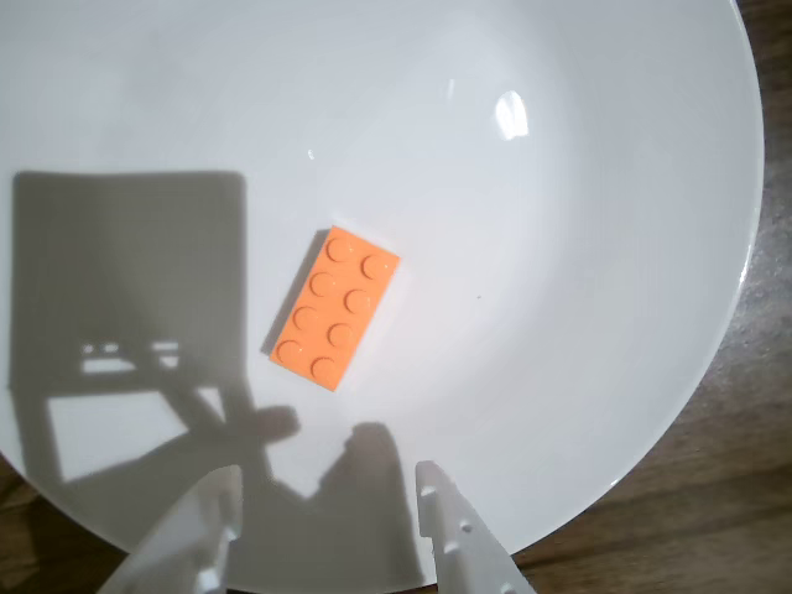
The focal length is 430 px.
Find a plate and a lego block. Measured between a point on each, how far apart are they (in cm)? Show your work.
Plate: pixel (594, 248), depth ≈ 10.8 cm
Lego block: pixel (338, 307), depth ≈ 10.7 cm
Offset in the image plane ≈ 6.6 cm
Depth offset = 10.8 − 10.7 = 0.1 cm
Straight-line distance = √(offset in the image plane² + depth offset²) = √(6.6² + 0.1²) = 6.6 cm
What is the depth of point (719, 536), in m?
0.12
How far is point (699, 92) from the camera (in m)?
0.10
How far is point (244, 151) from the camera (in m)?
0.12
